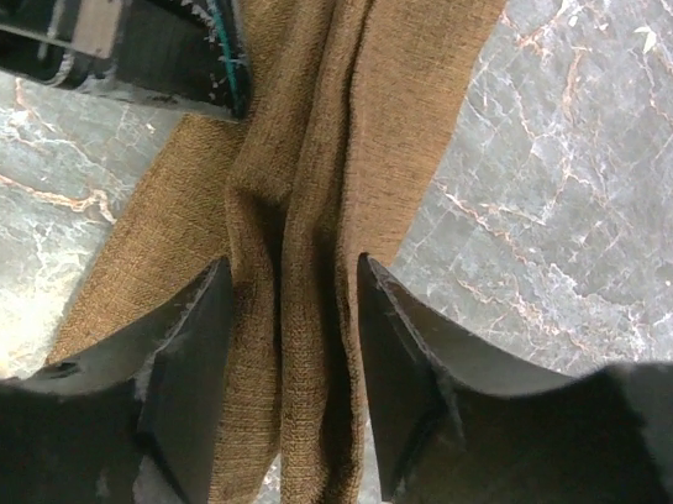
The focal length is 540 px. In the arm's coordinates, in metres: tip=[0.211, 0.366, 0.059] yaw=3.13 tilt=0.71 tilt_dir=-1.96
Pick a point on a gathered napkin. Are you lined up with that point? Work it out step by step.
Gathered napkin: at (322, 96)
Where the gripper would land, going straight down: (270, 243)
Gap right in the image ≈ 0.018 m
Gap up in the image ≈ 0.046 m
Image right, in the arm's axes = (cos(yaw), sin(yaw)) = (cos(3.13), sin(3.13)) = (-1.000, 0.012)
Image up, in the arm's axes = (-sin(yaw), cos(yaw)) = (-0.012, -1.000)
Move = gap right * image right + gap up * image up = 0.018 * (-1.000, 0.012) + 0.046 * (-0.012, -1.000) = (-0.019, -0.046) m
Goal = tip + move = (0.211, 0.366) + (-0.019, -0.046) = (0.192, 0.320) m
Length of the move = sqrt((-0.019)^2 + (-0.046)^2) = 0.050 m
Lined up (within 0.02 m)? 0.050 >= 0.02, so no
